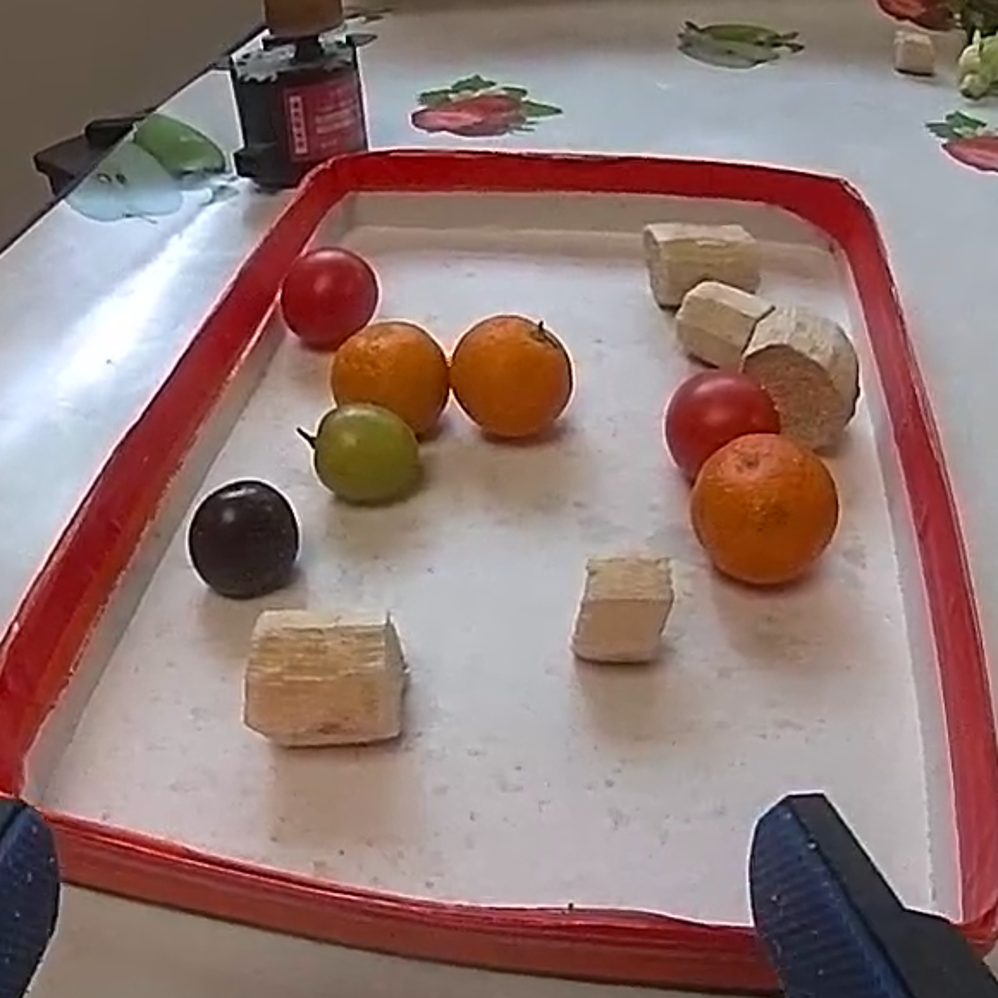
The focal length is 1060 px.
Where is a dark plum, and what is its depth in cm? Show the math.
Location: (243, 539)
Edges: (243, 479), (243, 601)
Size in pixels = 601 - 479 = 122 px
True size: about 3.0 cm
Depth = focal length * true size / size in pixels = 1060 * 3.0 / 122 = 26.1 cm
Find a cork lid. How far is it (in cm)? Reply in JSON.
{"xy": [303, 6], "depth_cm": 41.4}
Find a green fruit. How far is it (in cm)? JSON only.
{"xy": [369, 453], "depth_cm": 27.9}
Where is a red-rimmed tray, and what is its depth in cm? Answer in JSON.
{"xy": [945, 566], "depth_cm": 22.1}
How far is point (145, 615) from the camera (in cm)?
26.5
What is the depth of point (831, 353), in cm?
27.5
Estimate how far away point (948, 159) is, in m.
0.441
